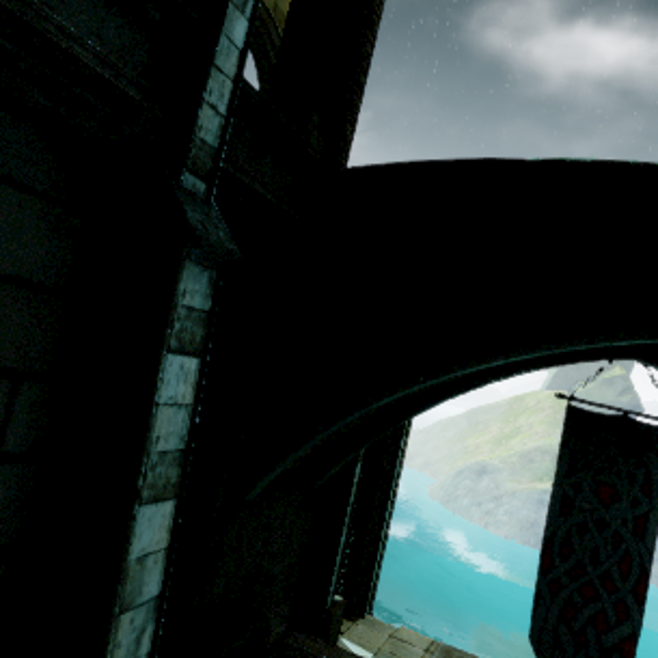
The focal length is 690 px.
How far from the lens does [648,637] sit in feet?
154

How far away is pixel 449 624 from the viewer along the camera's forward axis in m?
47.9

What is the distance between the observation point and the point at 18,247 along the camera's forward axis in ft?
14.5

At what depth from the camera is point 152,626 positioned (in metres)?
5.61

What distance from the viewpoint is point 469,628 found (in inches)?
1902

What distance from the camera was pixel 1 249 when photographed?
4281 millimetres

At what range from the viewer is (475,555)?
2117 inches

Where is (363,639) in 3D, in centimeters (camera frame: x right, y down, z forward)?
(62, 628, 1513)

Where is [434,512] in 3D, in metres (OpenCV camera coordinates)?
(8.80, 15.32, 62.70)

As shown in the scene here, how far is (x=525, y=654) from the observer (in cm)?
4633

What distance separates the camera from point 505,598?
50437 mm

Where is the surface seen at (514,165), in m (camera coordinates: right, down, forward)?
(2.22, -2.05, 8.41)
